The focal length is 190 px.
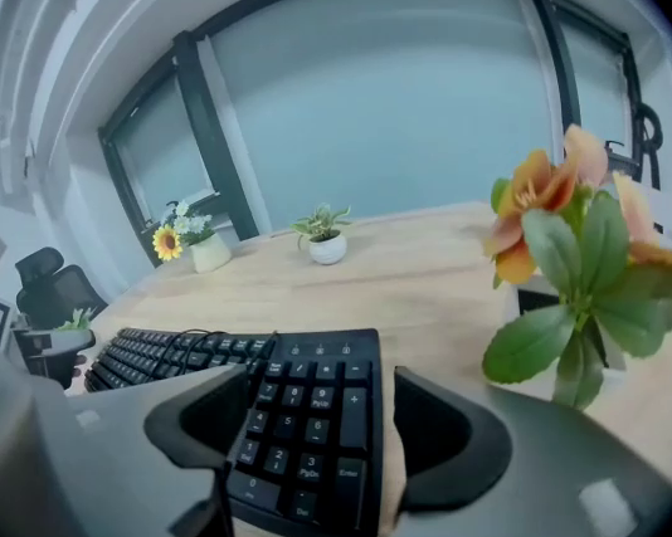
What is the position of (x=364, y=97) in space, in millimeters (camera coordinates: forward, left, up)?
(597, -124, 668)

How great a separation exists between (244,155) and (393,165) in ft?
2.220

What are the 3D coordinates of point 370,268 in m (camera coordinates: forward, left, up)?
(0.278, -0.051, 0.000)

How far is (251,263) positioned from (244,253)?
0.096 meters

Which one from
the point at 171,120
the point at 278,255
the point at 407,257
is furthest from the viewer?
the point at 171,120

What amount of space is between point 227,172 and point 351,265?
0.808m

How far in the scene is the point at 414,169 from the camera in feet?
2.353

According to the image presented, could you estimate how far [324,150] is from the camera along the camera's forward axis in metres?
0.726

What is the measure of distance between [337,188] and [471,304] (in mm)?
751

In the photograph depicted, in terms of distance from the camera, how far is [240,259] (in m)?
0.439

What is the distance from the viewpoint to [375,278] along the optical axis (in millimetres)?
254

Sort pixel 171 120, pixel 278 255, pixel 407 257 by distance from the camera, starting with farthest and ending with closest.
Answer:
pixel 171 120, pixel 278 255, pixel 407 257

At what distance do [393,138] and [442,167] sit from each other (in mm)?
236

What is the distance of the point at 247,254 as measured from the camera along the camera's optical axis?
1.500 ft

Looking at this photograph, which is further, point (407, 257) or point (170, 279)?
point (170, 279)

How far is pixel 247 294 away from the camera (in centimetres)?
28.7

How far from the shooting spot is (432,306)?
190 mm

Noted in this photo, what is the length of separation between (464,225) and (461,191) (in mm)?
559

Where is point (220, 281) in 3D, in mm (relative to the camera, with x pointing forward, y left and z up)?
(357, 242, -26)

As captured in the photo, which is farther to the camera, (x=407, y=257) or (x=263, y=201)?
(x=263, y=201)

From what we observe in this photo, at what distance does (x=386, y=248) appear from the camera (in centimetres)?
32.0

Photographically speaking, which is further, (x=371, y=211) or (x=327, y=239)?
(x=371, y=211)

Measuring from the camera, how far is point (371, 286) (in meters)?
0.243
